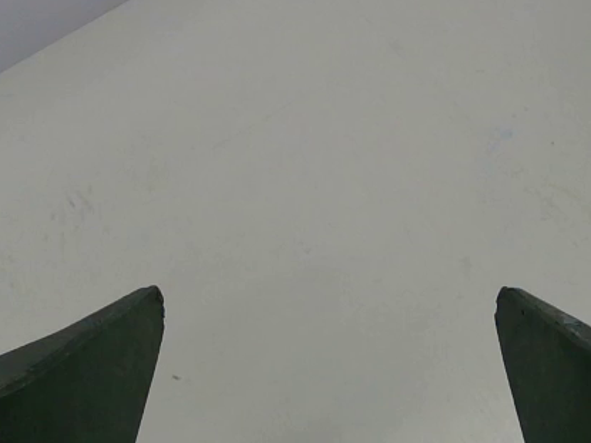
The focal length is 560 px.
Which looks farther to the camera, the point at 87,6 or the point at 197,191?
the point at 87,6

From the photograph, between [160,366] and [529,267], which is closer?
[529,267]

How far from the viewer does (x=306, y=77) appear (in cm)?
51.1

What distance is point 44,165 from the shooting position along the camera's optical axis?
54.7cm

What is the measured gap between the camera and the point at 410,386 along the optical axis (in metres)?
0.361

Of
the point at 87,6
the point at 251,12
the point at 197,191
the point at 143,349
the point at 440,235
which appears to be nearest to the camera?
the point at 143,349

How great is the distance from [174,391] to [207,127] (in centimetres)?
23.4

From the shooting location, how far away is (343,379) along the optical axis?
375 millimetres

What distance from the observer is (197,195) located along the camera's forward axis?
1.578 feet

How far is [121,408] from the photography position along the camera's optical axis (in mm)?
122

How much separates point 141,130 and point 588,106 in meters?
0.389

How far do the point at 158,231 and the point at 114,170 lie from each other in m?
0.087

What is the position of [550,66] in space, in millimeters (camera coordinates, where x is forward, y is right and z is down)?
(447, 210, -128)

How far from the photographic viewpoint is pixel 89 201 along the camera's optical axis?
0.511 m

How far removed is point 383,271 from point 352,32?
0.244 metres

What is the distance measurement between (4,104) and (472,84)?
0.472m

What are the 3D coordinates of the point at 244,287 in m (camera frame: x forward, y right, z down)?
(0.429, -0.038, 0.050)

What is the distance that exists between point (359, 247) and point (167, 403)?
0.179 m

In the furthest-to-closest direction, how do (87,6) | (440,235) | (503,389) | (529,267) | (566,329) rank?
(87,6) > (440,235) > (529,267) > (503,389) > (566,329)

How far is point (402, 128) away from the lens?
458 mm

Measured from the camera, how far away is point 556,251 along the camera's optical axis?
1.233ft

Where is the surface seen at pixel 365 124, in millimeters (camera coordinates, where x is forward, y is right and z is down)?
(469, 59, -81)
